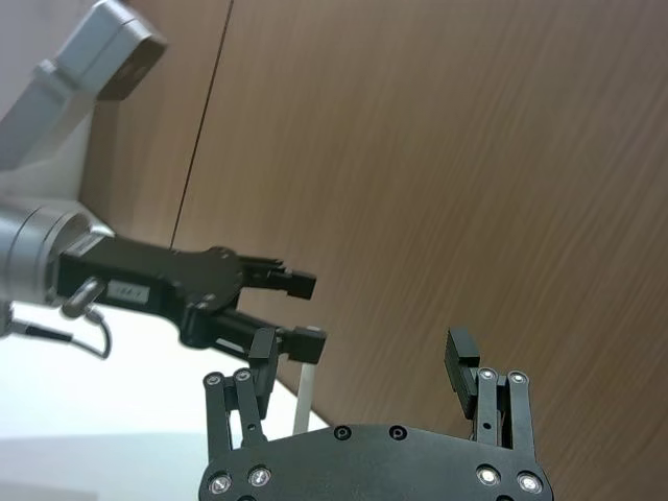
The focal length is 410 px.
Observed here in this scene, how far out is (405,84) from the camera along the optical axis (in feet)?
1.374

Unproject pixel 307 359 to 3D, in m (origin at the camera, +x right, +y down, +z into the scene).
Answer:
(-0.016, 0.060, 0.226)

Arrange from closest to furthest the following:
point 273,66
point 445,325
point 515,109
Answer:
point 515,109 → point 445,325 → point 273,66

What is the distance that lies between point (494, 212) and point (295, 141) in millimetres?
258

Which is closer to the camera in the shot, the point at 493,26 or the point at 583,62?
the point at 583,62

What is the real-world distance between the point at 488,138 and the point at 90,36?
0.314 metres

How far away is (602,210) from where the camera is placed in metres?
0.322

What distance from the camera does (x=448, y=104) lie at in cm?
39.3

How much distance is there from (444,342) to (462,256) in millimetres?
89

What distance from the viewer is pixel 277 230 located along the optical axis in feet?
1.760

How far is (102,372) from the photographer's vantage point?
0.447m

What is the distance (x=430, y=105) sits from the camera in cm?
40.4

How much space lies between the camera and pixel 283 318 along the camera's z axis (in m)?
0.537

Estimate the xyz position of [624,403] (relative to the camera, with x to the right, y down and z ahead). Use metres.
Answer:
(0.226, 0.120, 0.318)

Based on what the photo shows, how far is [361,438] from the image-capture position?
119 millimetres

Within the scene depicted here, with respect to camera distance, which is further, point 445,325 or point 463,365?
point 445,325

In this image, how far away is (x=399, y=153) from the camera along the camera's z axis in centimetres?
42.6

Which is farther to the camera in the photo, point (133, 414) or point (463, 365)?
point (133, 414)

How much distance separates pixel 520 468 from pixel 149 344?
19.89 inches

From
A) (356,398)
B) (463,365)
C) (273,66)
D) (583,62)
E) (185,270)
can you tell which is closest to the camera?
(463,365)

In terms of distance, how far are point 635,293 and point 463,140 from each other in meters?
0.190

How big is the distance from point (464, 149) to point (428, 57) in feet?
0.333

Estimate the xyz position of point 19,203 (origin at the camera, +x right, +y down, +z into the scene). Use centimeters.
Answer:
(-17.1, -2.6, 22.0)
